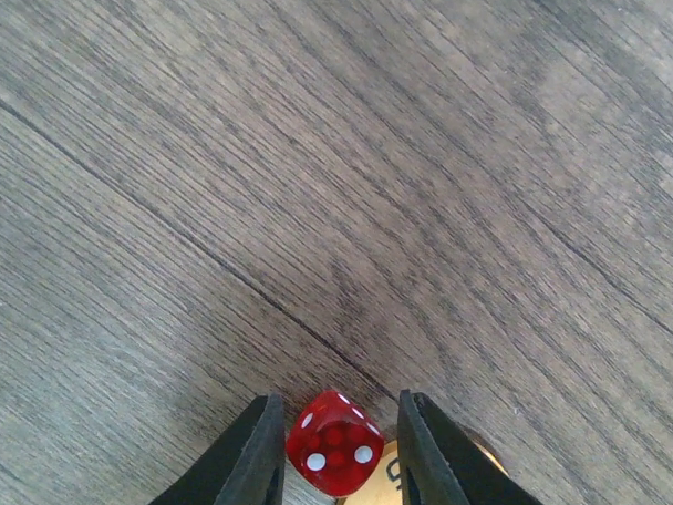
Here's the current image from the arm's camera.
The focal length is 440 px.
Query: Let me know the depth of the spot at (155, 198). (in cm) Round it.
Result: 10
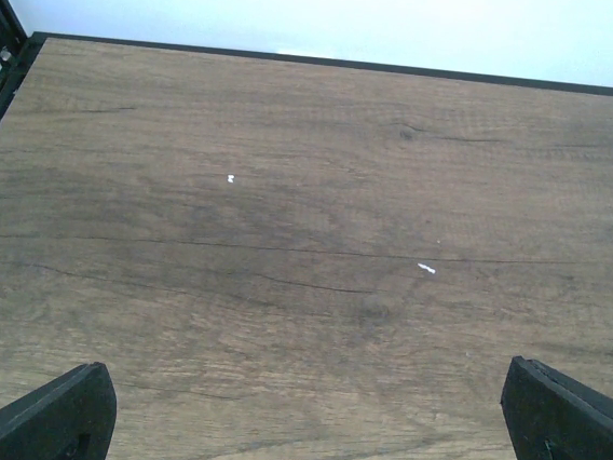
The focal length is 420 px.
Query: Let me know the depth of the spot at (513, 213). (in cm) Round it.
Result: 38
